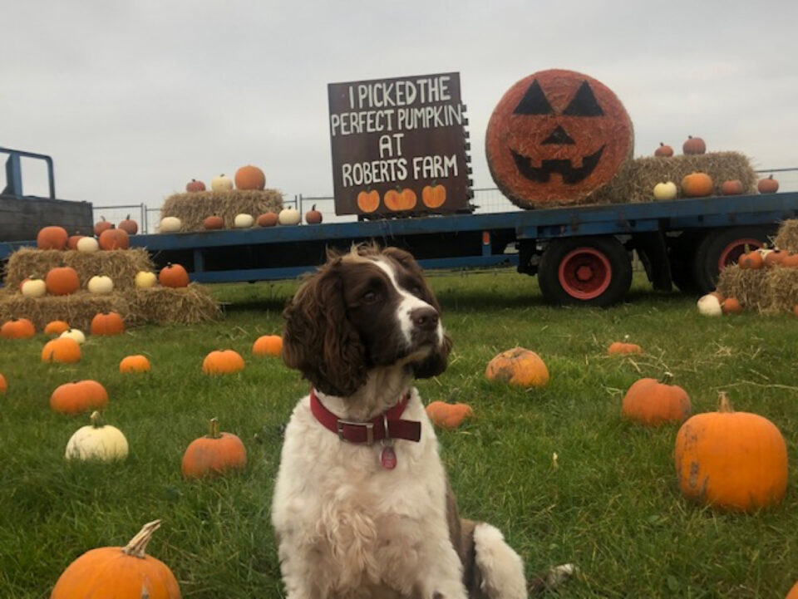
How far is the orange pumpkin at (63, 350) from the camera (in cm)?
654.3
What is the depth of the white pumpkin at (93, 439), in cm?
348.4
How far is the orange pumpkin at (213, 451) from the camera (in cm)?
328.1
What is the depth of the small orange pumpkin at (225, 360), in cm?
569.1
